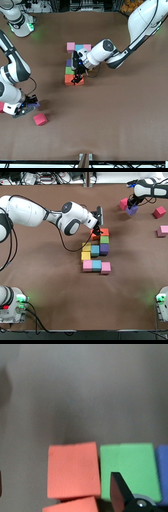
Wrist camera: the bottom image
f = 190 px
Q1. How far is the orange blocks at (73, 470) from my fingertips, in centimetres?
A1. 5.2

